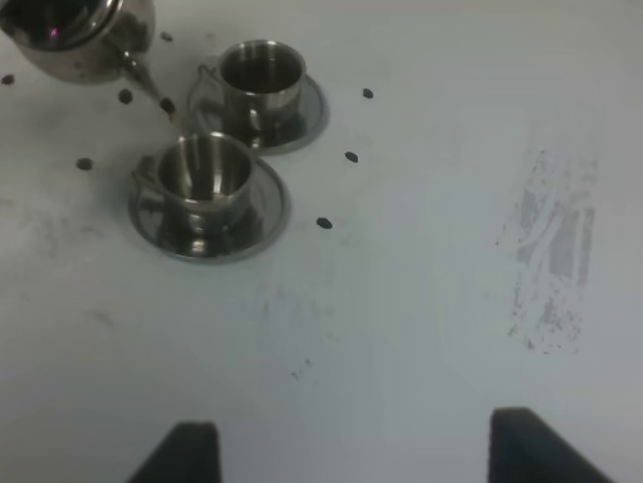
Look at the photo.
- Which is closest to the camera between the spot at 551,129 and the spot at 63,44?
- The spot at 63,44.
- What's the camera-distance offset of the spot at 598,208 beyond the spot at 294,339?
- 84 millimeters.
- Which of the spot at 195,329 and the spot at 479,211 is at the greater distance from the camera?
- The spot at 479,211.
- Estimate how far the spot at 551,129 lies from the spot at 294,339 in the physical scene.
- 260 millimeters.
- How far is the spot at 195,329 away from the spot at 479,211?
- 196 millimeters.
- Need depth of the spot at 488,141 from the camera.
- 541 millimeters.
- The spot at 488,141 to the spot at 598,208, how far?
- 88 millimeters.
